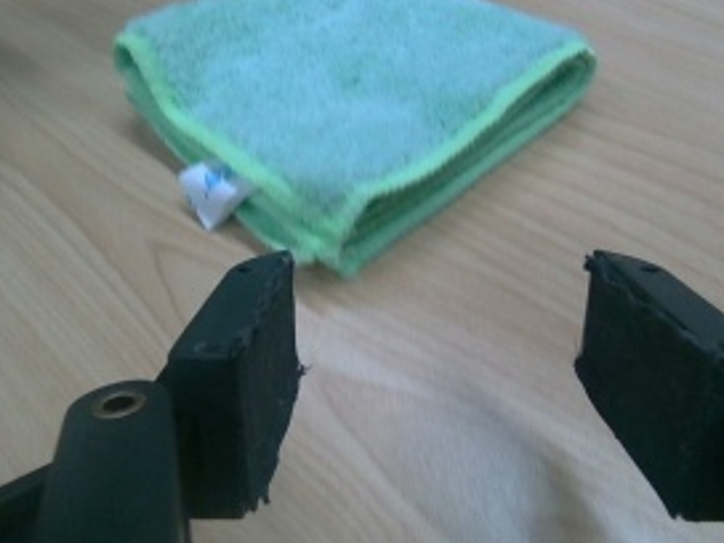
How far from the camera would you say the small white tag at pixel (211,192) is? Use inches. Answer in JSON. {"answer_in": 6.8}
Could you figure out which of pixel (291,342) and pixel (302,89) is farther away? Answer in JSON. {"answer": "pixel (302,89)"}
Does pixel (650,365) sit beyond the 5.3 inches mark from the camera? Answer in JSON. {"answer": false}
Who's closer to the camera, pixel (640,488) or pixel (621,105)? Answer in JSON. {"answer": "pixel (640,488)"}
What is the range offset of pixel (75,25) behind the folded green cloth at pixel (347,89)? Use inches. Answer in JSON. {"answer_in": 3.7}
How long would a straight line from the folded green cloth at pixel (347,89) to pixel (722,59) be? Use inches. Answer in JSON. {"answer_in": 5.5}
